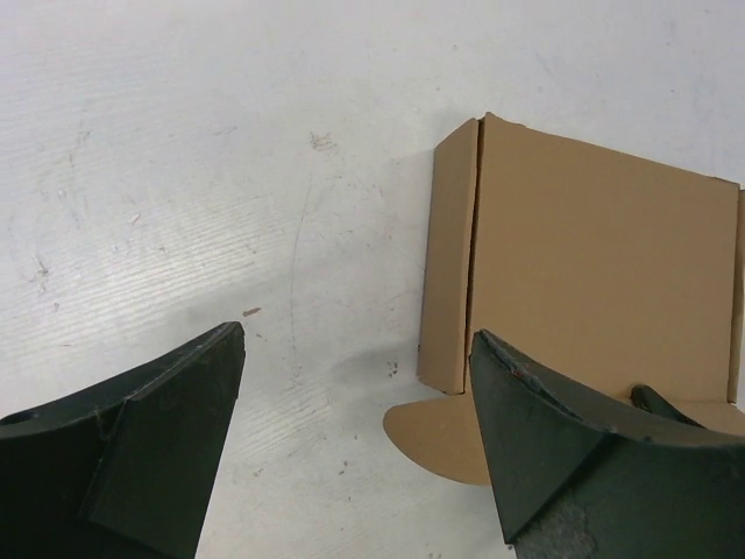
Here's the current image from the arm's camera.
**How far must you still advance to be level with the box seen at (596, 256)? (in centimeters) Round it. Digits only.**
14

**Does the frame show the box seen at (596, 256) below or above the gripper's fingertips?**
above

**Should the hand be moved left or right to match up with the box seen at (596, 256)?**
right

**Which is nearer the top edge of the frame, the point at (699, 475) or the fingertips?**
the fingertips

